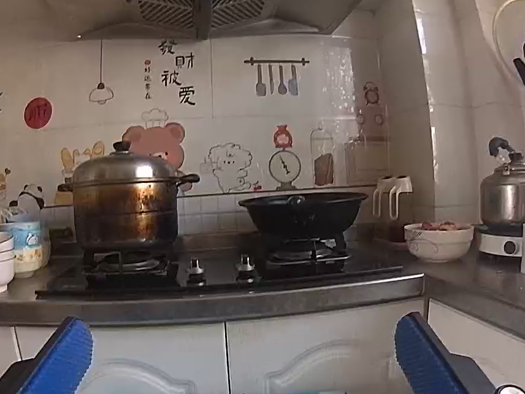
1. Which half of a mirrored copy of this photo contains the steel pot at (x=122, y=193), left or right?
right
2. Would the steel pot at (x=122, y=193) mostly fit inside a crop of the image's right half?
no
